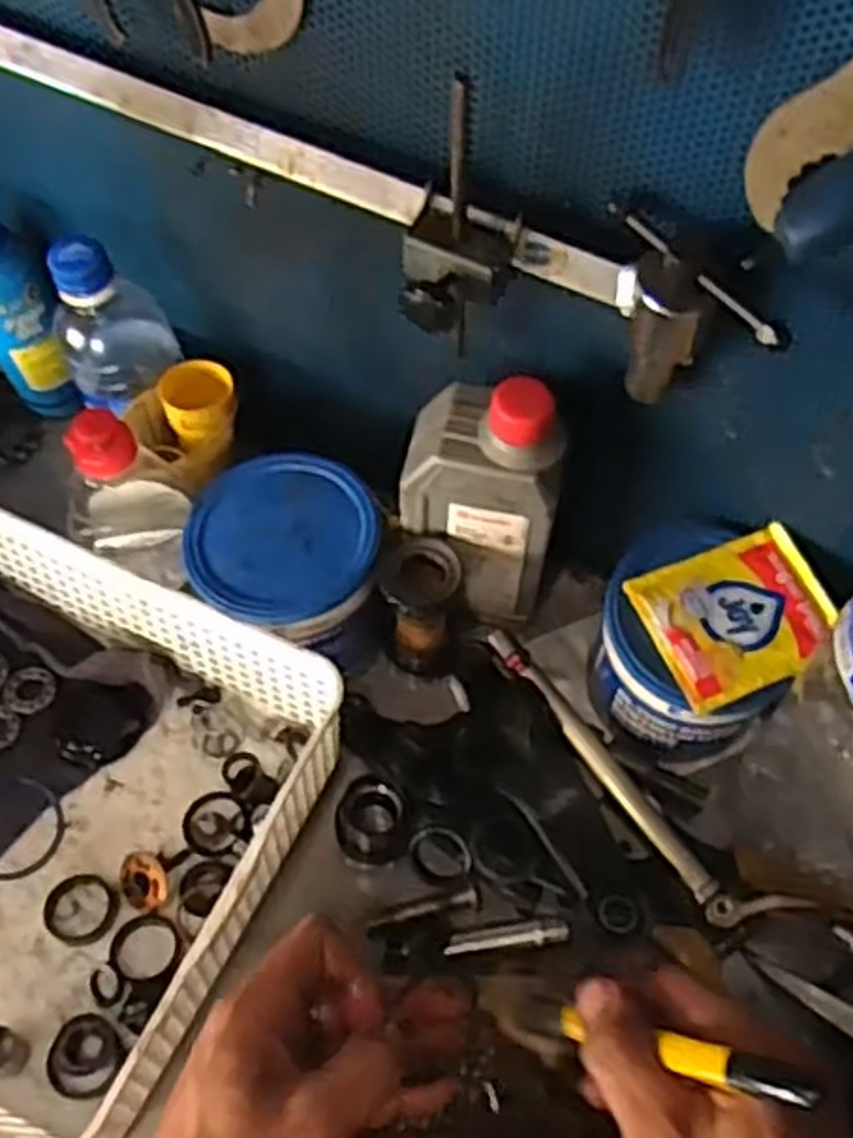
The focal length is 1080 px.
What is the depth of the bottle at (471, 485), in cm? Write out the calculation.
Edges: (526, 375), (477, 615)
Actual size ~ 13.1 cm
Size in pixels = sqrt((526 - 477)**2 + (615 - 375)**2) = 245 px
Depth = focal length * actual size / size in pixels = 1080 * 13.1 / 245 = 57.7 cm
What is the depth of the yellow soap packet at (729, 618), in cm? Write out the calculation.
Edges: (656, 651), (820, 582)
Actual size ~ 9.2 cm
Size in pixels = sqrt((820 - 656)**2 + (651 - 582)**2) = 178 px
Depth = focal length * actual size / size in pixels = 1080 * 9.2 / 178 = 55.8 cm
